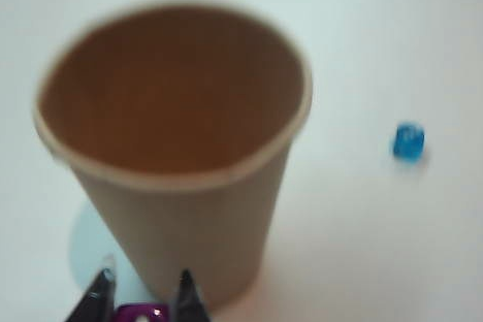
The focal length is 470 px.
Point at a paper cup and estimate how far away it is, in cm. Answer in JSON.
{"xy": [173, 109], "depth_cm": 17.9}
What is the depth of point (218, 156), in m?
0.191
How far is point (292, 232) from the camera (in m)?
0.198
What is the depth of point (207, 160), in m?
0.194
